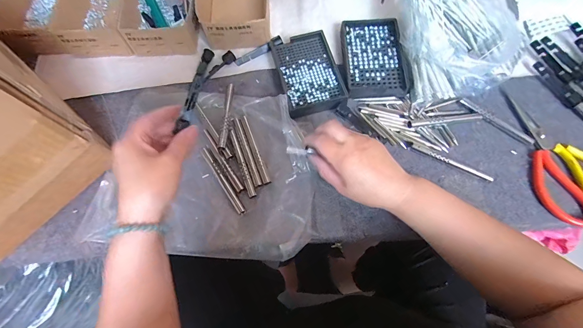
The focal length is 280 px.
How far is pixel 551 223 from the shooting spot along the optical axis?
1.161 feet

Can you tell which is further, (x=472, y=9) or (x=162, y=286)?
(x=472, y=9)

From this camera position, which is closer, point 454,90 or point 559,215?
point 559,215

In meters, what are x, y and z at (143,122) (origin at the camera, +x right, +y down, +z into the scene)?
(-0.152, -0.043, 0.286)

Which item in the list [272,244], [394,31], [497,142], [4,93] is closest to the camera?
[4,93]

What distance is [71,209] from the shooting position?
378 mm

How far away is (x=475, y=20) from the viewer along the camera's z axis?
41.5cm

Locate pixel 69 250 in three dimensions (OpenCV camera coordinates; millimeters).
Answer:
(-290, 112, 363)

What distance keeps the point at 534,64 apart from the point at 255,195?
0.484m

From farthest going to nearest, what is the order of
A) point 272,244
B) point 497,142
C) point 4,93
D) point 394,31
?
point 394,31 > point 497,142 > point 272,244 > point 4,93

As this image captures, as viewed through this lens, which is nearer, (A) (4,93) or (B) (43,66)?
(A) (4,93)

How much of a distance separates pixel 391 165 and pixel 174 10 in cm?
44.4

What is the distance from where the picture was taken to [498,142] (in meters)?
0.399

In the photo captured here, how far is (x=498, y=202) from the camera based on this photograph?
0.368m

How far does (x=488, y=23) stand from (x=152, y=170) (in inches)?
19.47

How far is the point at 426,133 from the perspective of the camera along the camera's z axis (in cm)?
40.2

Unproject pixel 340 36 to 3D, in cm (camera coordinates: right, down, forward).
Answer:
(8.3, -21.7, 47.2)

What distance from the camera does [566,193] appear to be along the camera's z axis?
0.365m

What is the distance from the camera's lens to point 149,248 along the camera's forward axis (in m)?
0.259

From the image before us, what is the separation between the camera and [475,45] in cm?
42.9

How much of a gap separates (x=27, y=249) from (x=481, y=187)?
60.3cm

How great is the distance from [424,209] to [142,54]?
19.23 inches

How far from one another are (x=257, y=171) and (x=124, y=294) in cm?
20.0
